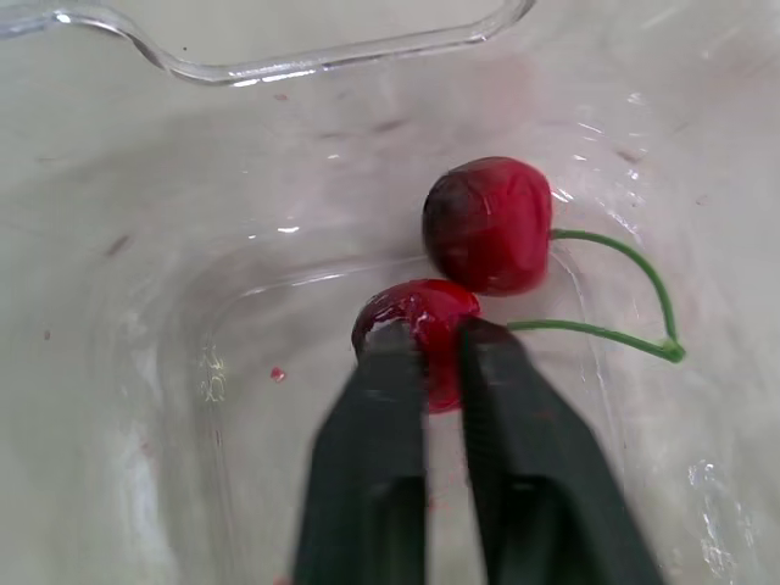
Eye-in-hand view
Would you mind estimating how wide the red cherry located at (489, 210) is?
Around 2.8 centimeters.
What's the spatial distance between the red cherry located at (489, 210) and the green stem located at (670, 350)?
Around 5.9 centimeters.
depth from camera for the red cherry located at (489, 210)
Around 10.0 centimeters.
